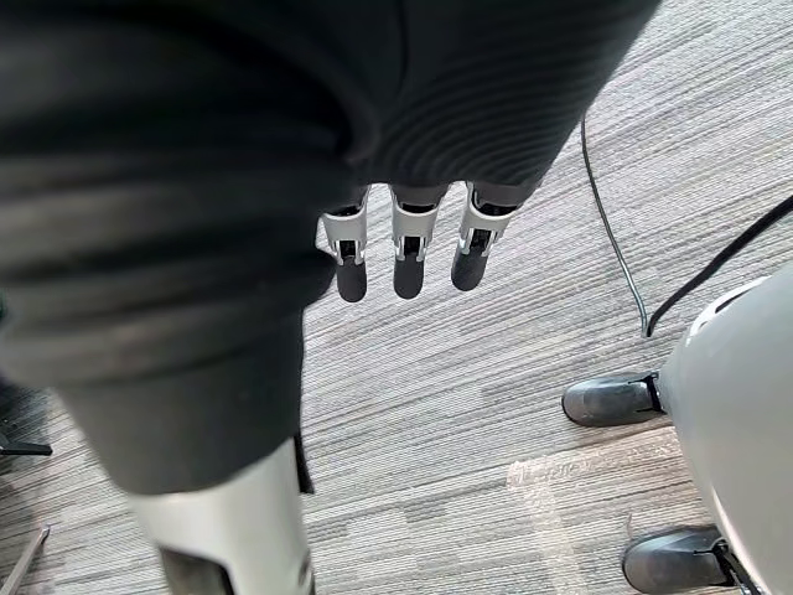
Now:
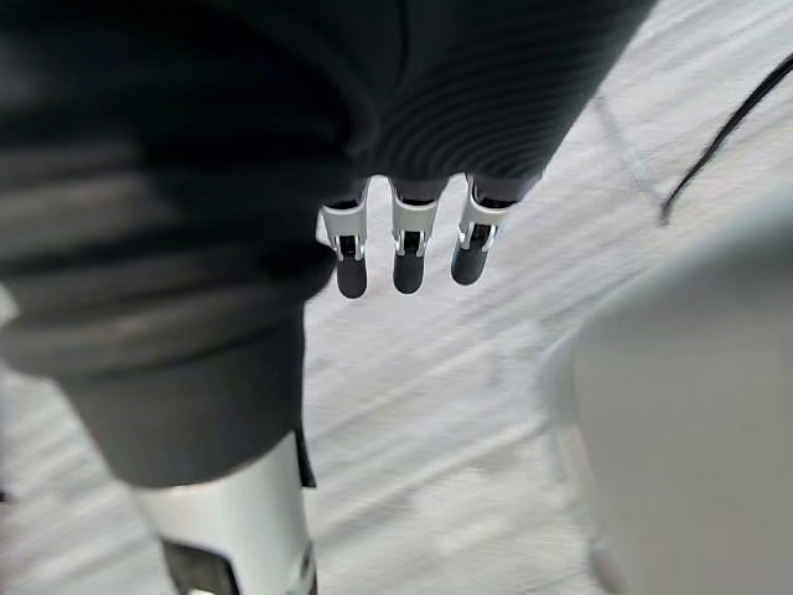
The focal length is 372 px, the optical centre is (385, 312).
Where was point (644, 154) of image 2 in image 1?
[627, 239]
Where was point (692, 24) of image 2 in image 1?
[708, 104]
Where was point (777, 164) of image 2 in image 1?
[763, 270]
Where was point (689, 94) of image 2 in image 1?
[687, 183]
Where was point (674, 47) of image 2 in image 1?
[683, 129]
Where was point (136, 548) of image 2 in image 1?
hidden
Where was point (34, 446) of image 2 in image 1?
hidden
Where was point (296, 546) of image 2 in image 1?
on the gripper
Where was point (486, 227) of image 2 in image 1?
on the gripper
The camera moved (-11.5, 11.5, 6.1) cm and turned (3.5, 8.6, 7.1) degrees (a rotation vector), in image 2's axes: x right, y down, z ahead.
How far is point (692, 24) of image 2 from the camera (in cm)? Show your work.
In image 1: (708, 104)
Lens distortion: too large to triangulate
Depth ~ 52.0 cm
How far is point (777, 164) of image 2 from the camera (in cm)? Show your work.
In image 1: (763, 270)
Lens distortion: too large to triangulate
Depth ~ 46.2 cm
